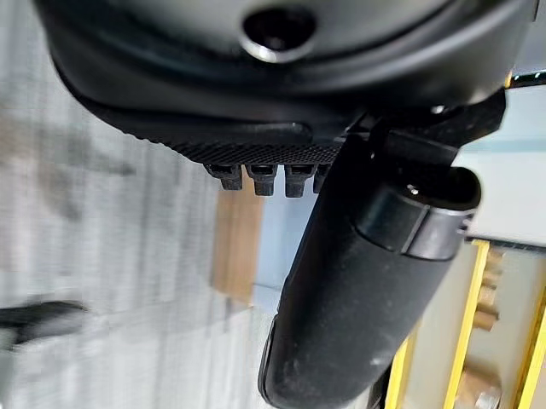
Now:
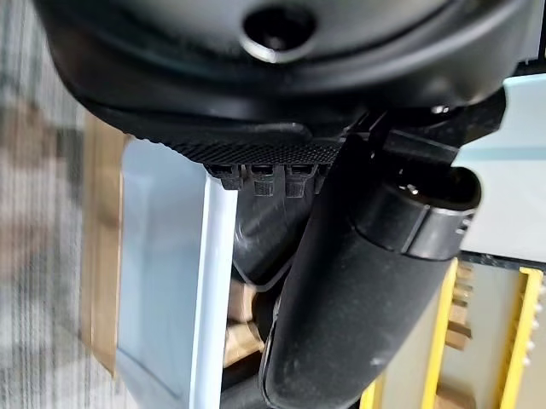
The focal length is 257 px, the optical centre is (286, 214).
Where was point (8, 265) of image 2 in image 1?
[177, 223]
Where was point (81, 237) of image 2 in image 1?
[215, 207]
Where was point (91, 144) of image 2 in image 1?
hidden
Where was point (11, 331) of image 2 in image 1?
[174, 270]
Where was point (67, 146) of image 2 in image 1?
hidden
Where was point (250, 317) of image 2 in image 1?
hidden
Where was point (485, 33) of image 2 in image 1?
on the gripper
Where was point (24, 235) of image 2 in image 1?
[186, 203]
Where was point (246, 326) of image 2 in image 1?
hidden
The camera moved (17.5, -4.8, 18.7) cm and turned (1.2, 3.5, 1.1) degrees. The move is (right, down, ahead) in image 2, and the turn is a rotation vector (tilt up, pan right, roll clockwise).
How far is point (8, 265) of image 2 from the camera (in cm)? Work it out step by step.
Same point in image 1: (177, 223)
Lens distortion: too large to triangulate
Depth ≈ 44.2 cm
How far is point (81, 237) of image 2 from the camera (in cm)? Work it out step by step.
Same point in image 1: (215, 207)
Lens distortion: small
Without the rotation = (215, 207) rotated by (-1.2, -3.5, -1.1) degrees = (198, 214)
Parallax in x = 198 - 81 = 117 px
Pixels from centre = 198 - 286 = -88 px
Depth = (focal length * move right - pixels from centre * move ahead) / parallax = (257 * 17.5 - (-88) * 18.7) / 117 = (4497.5 - (-1645.6)) / 117 = 6143.1 / 117 = 52.5 cm
